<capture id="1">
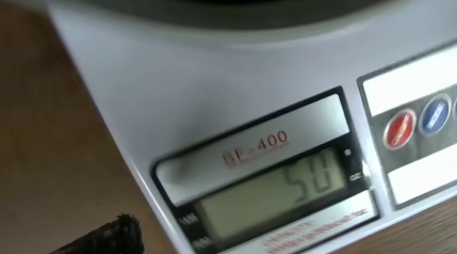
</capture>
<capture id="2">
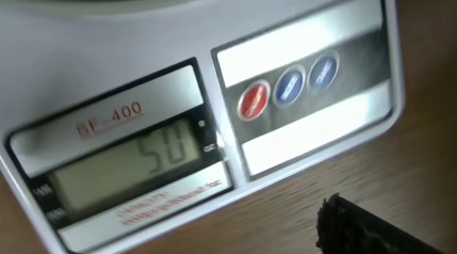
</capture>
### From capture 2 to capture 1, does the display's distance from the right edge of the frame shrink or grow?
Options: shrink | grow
shrink

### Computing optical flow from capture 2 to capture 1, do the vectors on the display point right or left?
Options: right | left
right

